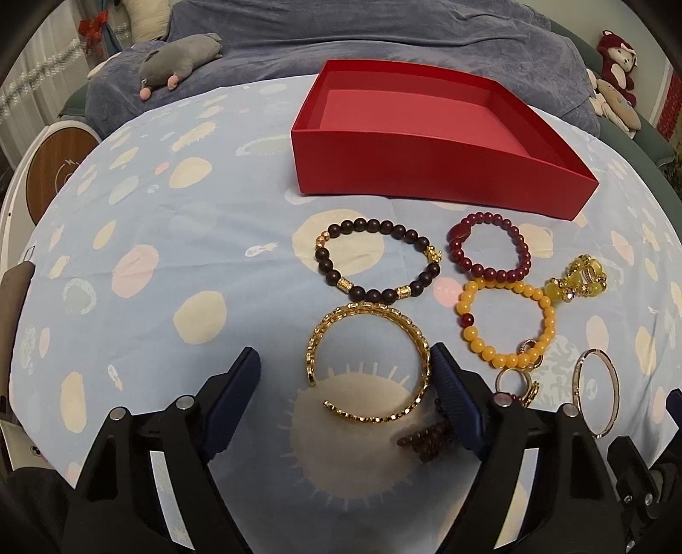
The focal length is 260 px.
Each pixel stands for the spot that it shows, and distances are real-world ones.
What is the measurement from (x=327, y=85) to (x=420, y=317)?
0.989 feet

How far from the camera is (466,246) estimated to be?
0.150m

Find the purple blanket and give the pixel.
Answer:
(383, 38)

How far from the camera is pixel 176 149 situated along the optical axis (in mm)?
233

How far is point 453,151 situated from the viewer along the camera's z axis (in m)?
0.134

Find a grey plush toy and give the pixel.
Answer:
[179, 58]

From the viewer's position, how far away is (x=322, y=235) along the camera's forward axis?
0.497 feet

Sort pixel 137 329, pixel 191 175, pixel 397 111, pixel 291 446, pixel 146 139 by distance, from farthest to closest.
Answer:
1. pixel 146 139
2. pixel 397 111
3. pixel 191 175
4. pixel 137 329
5. pixel 291 446

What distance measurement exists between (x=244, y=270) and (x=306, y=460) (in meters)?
0.106

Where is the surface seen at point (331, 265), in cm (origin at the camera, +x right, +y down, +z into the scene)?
(-0.5, -0.6, 13.9)

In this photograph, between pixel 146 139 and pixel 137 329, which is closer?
pixel 137 329

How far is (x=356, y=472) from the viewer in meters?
0.090

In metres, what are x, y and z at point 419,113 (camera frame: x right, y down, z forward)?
(0.089, -0.187, 0.250)

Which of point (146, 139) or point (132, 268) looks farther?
point (146, 139)

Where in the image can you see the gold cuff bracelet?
[368,362]

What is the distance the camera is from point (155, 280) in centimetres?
14.2

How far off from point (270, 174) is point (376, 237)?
10.3cm

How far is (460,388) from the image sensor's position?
8.0 cm

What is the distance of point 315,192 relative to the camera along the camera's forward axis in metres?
0.171

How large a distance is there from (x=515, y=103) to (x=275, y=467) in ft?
1.340
